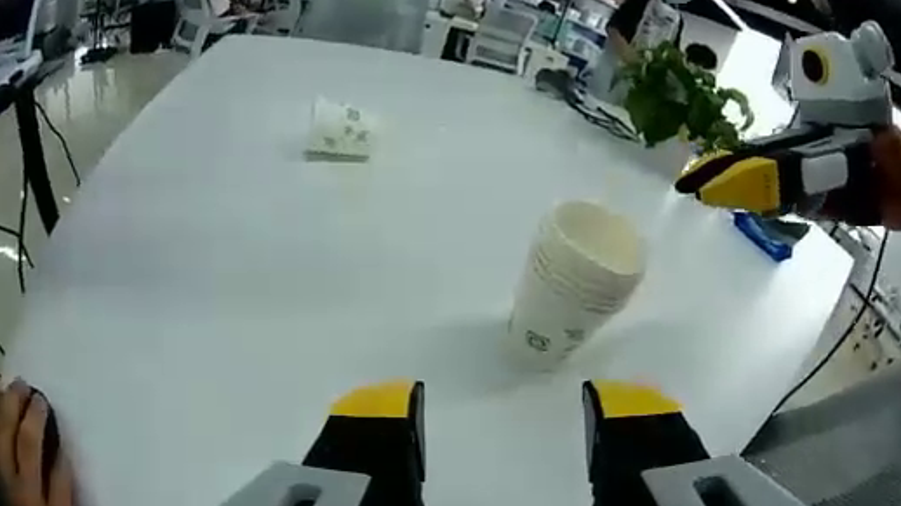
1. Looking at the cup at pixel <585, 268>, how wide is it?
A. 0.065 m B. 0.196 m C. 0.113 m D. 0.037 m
A. 0.065 m
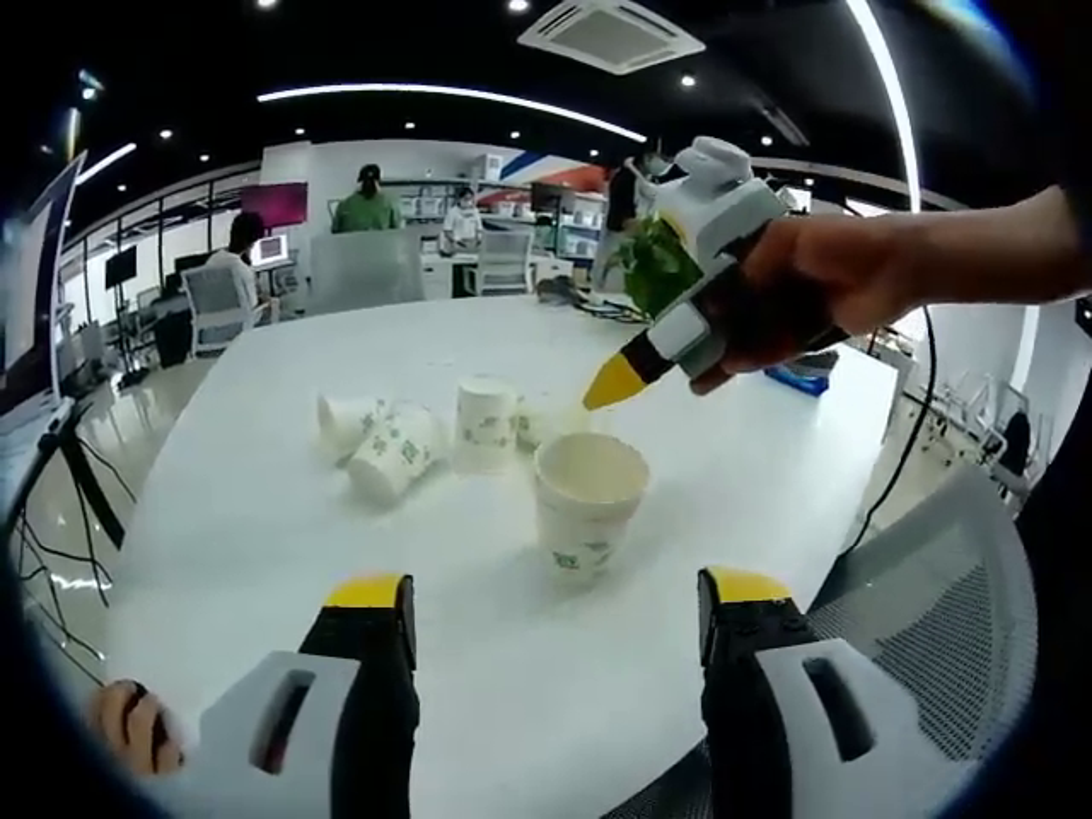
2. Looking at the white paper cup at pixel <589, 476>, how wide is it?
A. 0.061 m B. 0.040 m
A. 0.061 m
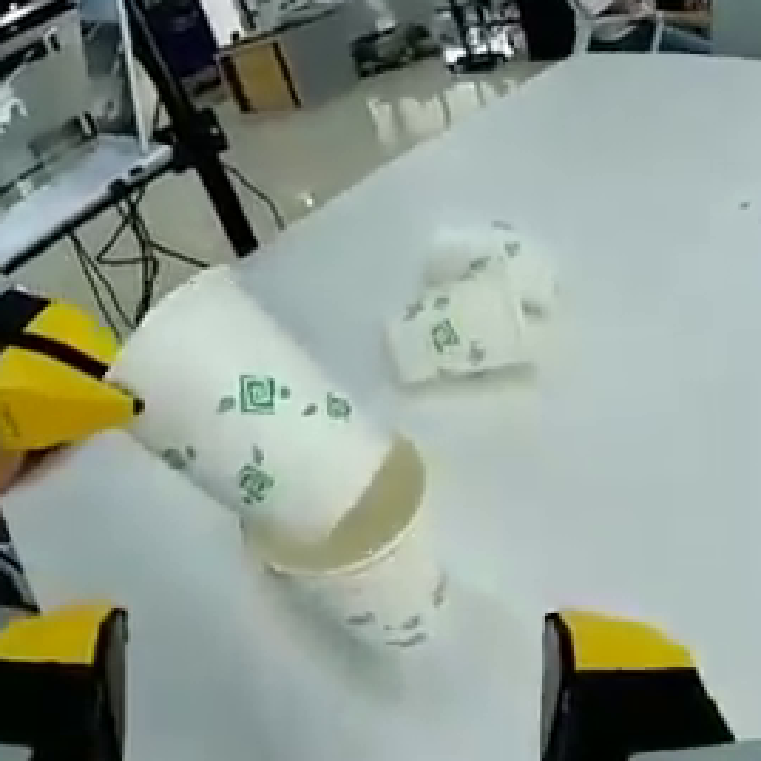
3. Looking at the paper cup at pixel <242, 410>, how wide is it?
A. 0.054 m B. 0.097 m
A. 0.054 m
